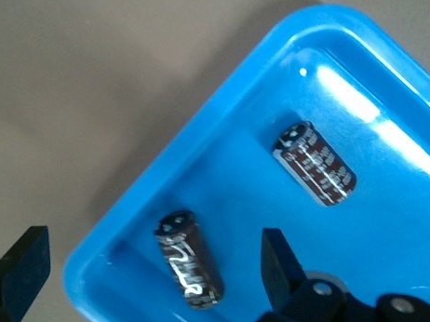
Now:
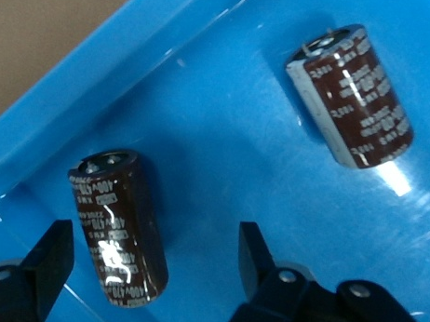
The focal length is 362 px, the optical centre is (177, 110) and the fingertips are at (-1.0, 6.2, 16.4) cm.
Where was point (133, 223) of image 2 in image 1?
[199, 257]
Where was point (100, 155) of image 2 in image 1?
[169, 217]
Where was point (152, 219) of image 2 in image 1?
[209, 252]
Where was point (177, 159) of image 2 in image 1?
[217, 211]
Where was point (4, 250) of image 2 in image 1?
[119, 286]
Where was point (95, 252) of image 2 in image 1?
[176, 278]
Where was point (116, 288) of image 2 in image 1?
[195, 298]
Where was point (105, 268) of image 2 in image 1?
[184, 287]
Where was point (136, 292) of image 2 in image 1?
[207, 299]
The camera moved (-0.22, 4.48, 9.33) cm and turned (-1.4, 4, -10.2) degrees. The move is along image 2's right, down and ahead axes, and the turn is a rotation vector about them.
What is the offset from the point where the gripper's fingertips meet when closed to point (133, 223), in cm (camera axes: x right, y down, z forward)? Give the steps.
Same point in image 1: (199, 257)
Lens distortion: small
Corrected for the turn = (199, 257) rotated by (1.4, -4, 10.2) degrees = (148, 246)
Disparity in y = 246 − 223 = 23 px
Pixels from centre = 246 − 110 = 136 px
Depth = (focal length × move down − pixels from centre × move ahead) ÷ disparity = (362 × 4.48 − 136 × 9.33) ÷ 23 = (1621.76 − 1268.88) ÷ 23 = 352.88 ÷ 23 = 15.3 cm
Right of the camera = (x − centre x) × depth ÷ focal length = (133 − 177) × 15.3 ÷ 362 = -1.9 cm
Down from the camera = (y − centre y) × depth ÷ focal length = (223 − 110) × 15.3 ÷ 362 = 4.8 cm
From the fingertips = (right, down, depth) − fingertips = (-1.9, 4.8, 15.3) − (-1.0, 6.2, 16.4) = (-0.9, -1.4, -1.1) cm
Between the fingers? maybe
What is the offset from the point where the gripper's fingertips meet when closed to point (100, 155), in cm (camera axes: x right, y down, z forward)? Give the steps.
Same point in image 1: (169, 217)
Lens distortion: small
Corrected for the turn = (169, 217) rotated by (1.4, -4, 10.2) degrees = (126, 203)
Disparity in y = 203 − 155 = 48 px
Pixels from centre = 203 − 110 = 93 px
Depth = (focal length × move down − pixels from centre × move ahead) ÷ disparity = (362 × 4.48 − 93 × 9.33) ÷ 48 = (1621.76 − 867.69) ÷ 48 = 754.07 ÷ 48 = 15.7 cm
Right of the camera = (x − centre x) × depth ÷ focal length = (100 − 177) × 15.7 ÷ 362 = -3.3 cm
Down from the camera = (y − centre y) × depth ÷ focal length = (155 − 110) × 15.7 ÷ 362 = 2.0 cm
From the fingertips = (right, down, depth) − fingertips = (-3.3, 2.0, 15.7) − (-1.0, 6.2, 16.4) = (-2.3, -4.2, -0.7) cm
Between the fingers? no
